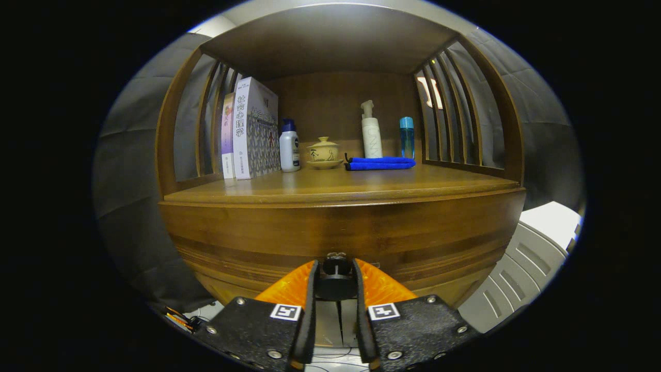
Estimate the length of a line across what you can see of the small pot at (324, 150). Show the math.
Actual span ~ 6.8 cm
Edge pixels: (308, 151), (338, 147)
Apparent span = sqrt((338 - 308)**2 + (151 - 147)**2) = 30 px
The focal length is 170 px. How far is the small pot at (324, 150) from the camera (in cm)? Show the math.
Distance from the camera = focal length * actual span / apparent span = 170 * 6.8 / 30 = 38.5 cm
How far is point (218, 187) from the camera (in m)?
0.21
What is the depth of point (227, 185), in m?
0.22
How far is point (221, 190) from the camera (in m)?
0.19
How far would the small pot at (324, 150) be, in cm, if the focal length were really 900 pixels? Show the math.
Distance from the camera = focal length * actual span / apparent span = 900 * 6.8 / 30 = 204.0 cm
